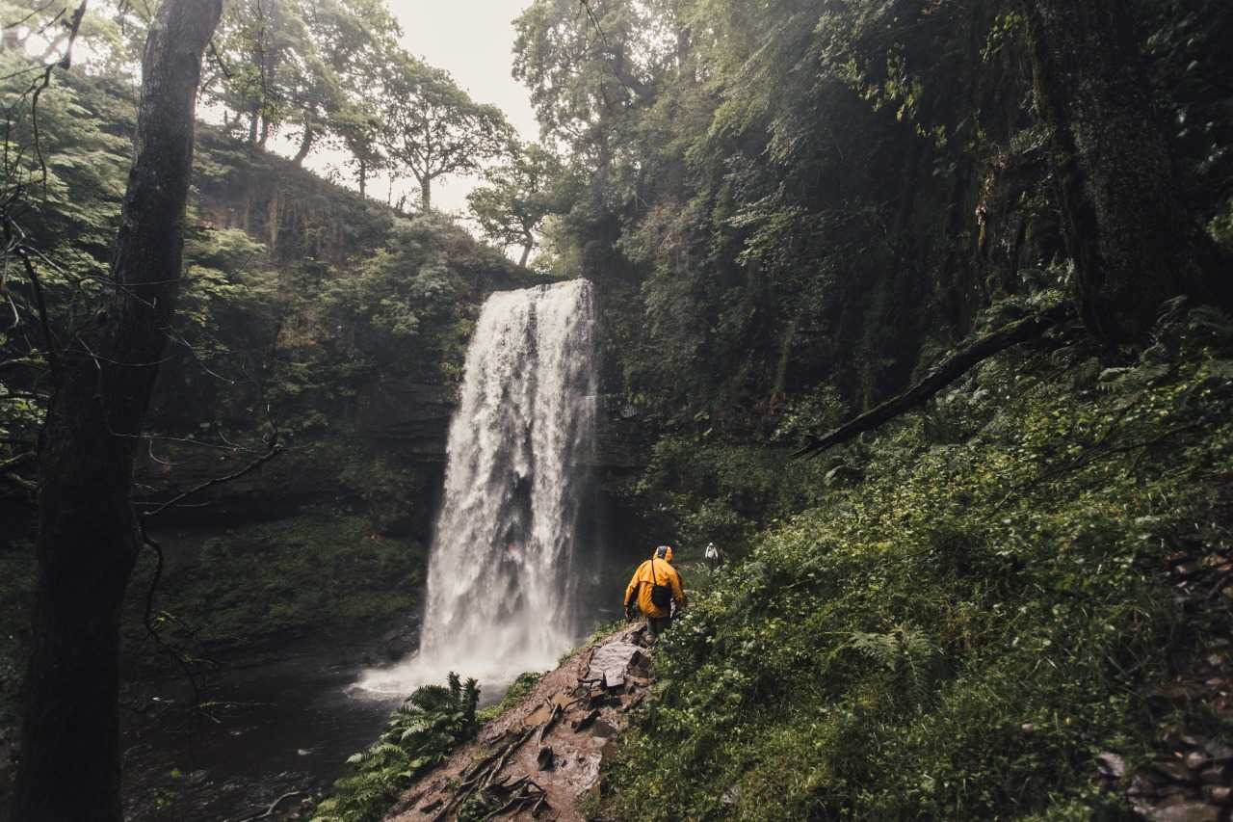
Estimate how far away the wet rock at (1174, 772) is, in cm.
198.1
